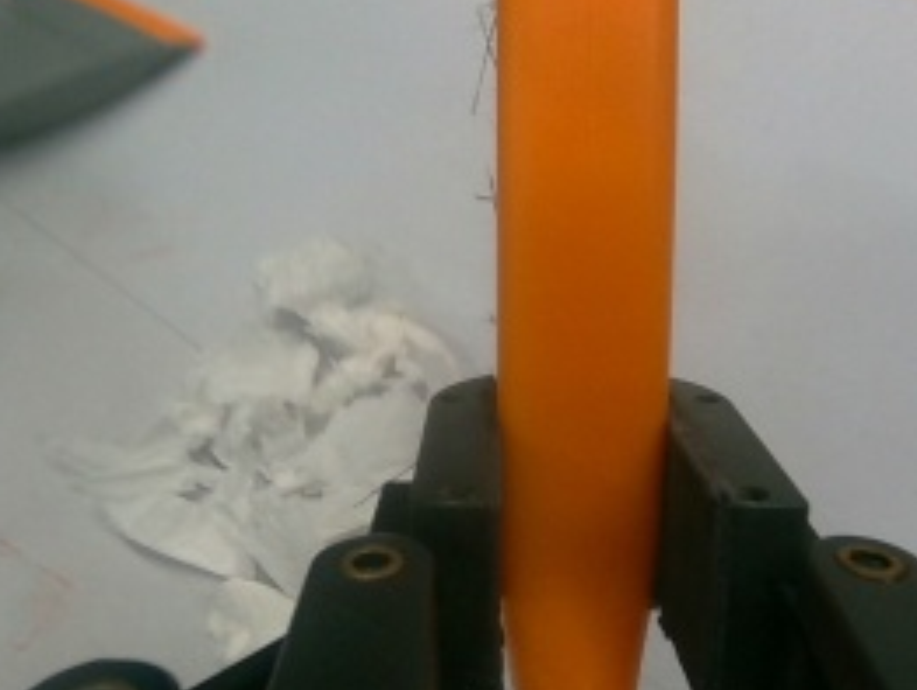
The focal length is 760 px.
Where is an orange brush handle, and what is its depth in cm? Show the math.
Location: (586, 50)
Edges: (502, 399), (666, 399)
Apparent span = 666 - 502 = 164 px
Real span ≈ 2.0 cm
Depth = focal length × real span / apparent span = 760 × 2.0 / 164 = 9.3 cm
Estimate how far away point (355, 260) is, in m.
0.290
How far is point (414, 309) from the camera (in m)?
0.277
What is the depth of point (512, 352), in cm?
9.1
